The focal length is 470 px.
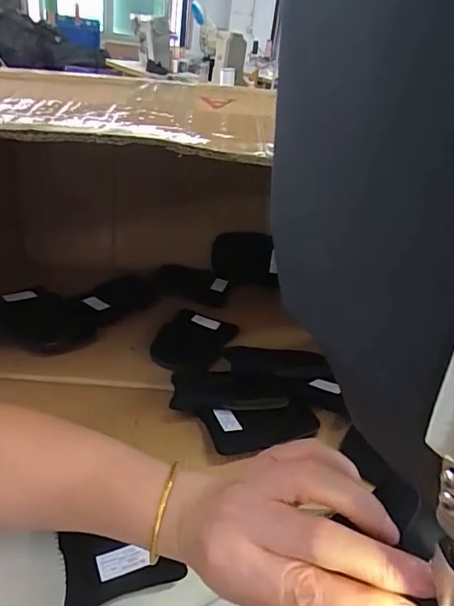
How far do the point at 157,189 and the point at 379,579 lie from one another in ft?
2.150

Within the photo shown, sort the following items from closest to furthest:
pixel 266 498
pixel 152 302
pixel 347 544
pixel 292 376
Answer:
1. pixel 347 544
2. pixel 266 498
3. pixel 292 376
4. pixel 152 302

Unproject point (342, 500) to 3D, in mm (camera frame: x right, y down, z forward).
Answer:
(51, 87, 205)

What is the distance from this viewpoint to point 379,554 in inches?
7.47

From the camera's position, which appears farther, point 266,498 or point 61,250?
point 61,250

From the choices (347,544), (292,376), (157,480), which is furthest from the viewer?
(292,376)

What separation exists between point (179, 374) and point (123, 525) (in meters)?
0.268

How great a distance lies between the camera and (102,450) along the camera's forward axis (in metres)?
0.321

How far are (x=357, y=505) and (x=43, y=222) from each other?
0.779 metres

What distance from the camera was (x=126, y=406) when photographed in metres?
0.520

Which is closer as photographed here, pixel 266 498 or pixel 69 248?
pixel 266 498

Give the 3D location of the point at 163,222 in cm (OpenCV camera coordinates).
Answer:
(-11.3, -14.4, 83.7)

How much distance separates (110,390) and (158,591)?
232 mm

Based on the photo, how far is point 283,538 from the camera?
8.06 inches

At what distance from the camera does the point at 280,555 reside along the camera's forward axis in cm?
20.5

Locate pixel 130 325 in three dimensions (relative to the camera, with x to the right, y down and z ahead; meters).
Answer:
(-0.134, 0.032, 0.647)

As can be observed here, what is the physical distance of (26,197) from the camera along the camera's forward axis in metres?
0.800

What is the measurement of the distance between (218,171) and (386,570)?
59.0cm

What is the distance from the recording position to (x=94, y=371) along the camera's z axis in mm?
564

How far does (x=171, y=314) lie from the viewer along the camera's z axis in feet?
2.228

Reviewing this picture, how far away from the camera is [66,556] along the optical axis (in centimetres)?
35.7

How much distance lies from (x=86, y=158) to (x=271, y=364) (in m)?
0.407

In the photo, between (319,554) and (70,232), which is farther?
(70,232)
